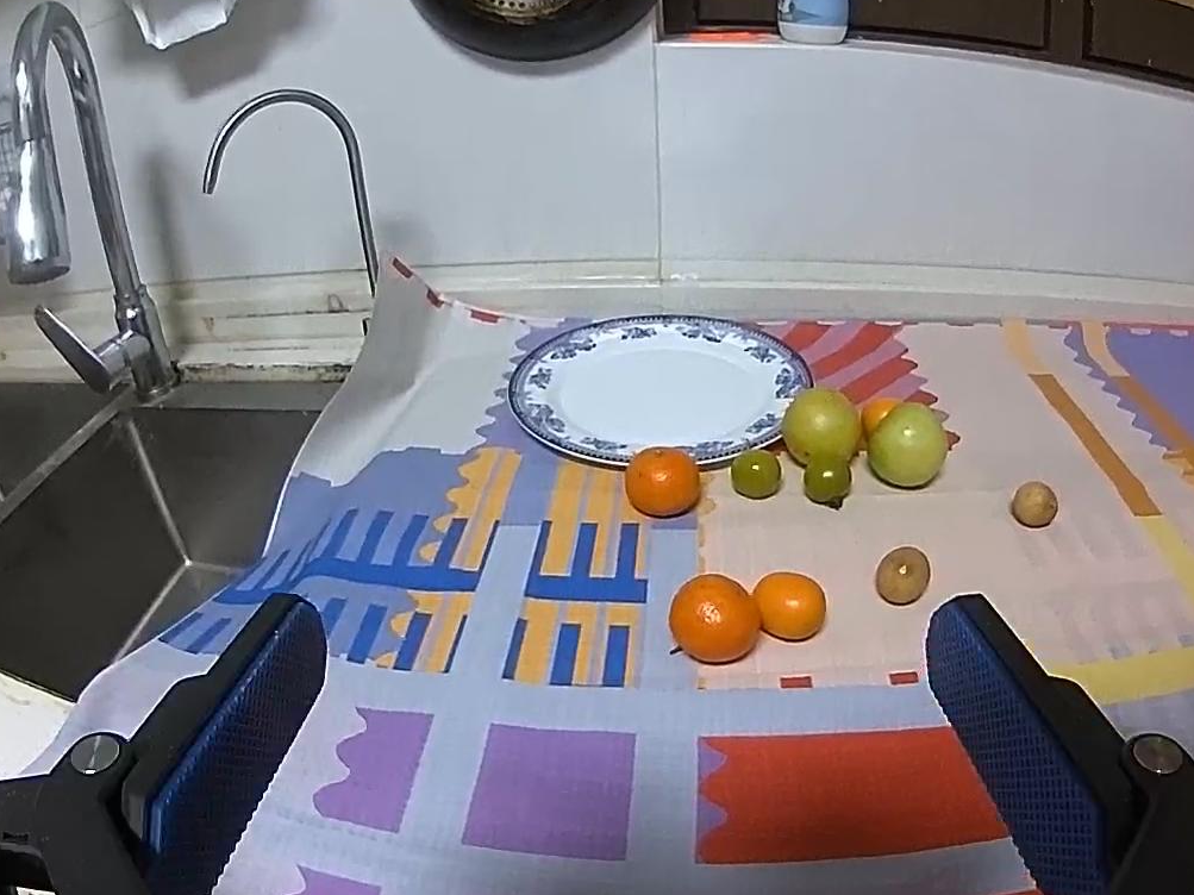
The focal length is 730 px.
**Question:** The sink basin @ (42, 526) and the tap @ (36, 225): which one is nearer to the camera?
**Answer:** Pretty sure it's the tap.

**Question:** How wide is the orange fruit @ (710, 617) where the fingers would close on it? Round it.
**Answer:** About 4 centimetres across.

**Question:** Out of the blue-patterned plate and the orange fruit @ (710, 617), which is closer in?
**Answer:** The orange fruit, it seems.

